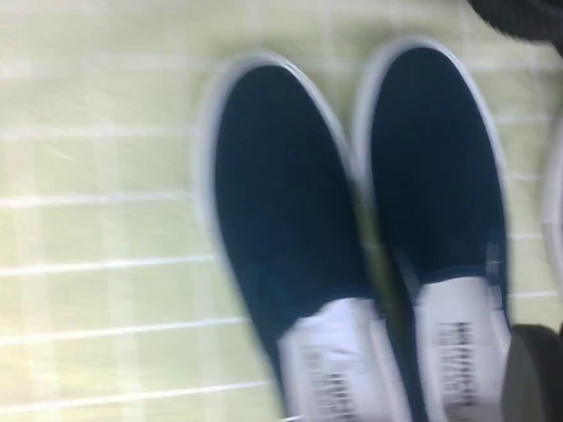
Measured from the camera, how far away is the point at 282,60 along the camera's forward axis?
37.7 cm

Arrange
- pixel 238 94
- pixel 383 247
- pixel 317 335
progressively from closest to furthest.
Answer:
pixel 317 335
pixel 238 94
pixel 383 247

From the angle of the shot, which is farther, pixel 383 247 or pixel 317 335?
pixel 383 247

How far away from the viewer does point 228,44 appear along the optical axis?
1.231ft

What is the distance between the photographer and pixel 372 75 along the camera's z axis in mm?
381

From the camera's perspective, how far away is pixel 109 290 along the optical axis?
1.183 ft

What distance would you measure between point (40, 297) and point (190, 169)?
116 mm

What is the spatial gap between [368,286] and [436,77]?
13.2cm

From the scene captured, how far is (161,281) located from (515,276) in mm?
230

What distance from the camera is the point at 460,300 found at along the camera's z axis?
1.008 ft

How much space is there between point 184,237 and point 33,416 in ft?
0.444

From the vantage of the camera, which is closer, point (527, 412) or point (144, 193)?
point (527, 412)

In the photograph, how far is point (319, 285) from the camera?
0.301m

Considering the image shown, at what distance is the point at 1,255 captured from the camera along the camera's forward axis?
0.358 meters

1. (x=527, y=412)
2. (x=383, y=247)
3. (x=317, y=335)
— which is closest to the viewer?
(x=527, y=412)

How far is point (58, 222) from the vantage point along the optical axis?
1.186ft

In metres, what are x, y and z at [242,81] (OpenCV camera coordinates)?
(-0.022, -0.073, 0.334)

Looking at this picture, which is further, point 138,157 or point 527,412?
point 138,157

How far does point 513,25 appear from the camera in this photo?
31.4cm

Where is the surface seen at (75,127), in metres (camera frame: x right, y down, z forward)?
(-0.123, -0.050, 0.364)

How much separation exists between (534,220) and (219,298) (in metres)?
0.215

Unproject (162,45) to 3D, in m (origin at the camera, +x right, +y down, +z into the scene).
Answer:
(-0.073, -0.102, 0.370)

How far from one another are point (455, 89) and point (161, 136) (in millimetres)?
181
